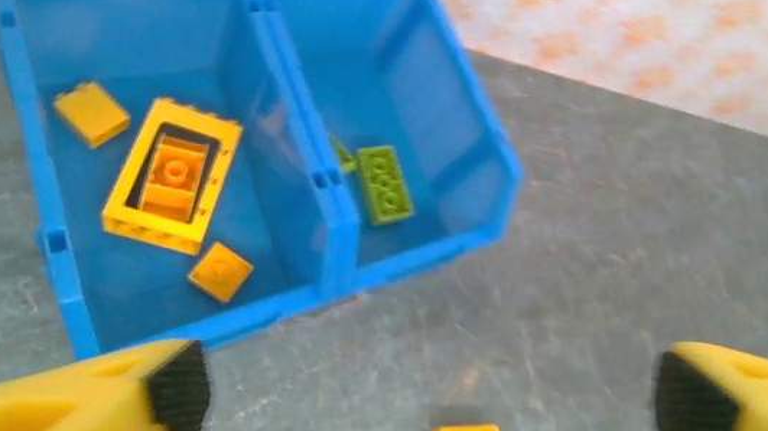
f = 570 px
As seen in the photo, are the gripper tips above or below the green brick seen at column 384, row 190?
Below.
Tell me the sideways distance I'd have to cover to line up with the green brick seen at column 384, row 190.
4.0 centimeters to the left.
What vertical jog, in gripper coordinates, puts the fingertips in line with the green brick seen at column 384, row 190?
16.2 centimeters down.
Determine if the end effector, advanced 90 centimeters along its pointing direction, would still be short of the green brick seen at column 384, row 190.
Nope.
